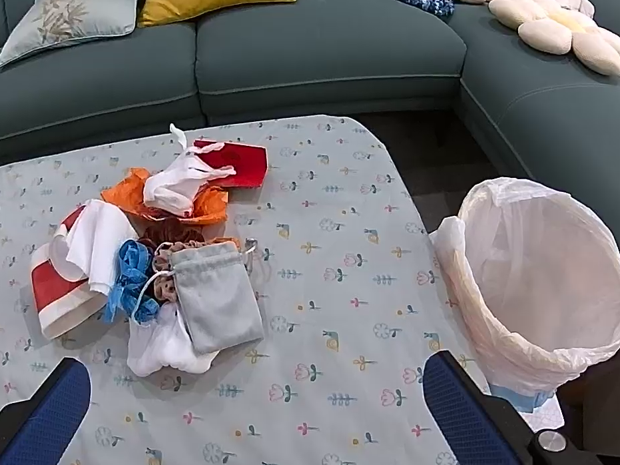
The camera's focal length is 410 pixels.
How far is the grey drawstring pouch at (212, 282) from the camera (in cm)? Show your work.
Actual size ≈ 9.3 cm
Edges: (203, 247), (229, 347)
Size in pixels = sqrt((229 - 203)^2 + (347 - 247)^2) = 103 px
Depth = focal length * actual size / size in pixels = 410 * 9.3 / 103 = 37.0 cm
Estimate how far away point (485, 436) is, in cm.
7.5
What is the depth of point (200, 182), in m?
0.459
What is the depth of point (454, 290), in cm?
37.8
